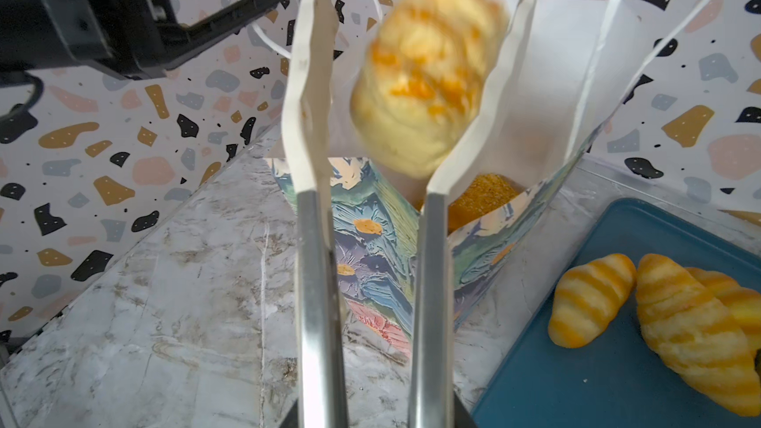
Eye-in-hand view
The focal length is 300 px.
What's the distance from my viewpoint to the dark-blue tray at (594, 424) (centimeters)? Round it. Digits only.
29
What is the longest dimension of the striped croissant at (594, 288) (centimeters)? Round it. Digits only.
13
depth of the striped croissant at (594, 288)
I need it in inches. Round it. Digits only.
13
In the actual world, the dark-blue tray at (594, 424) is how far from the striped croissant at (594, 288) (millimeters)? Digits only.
125
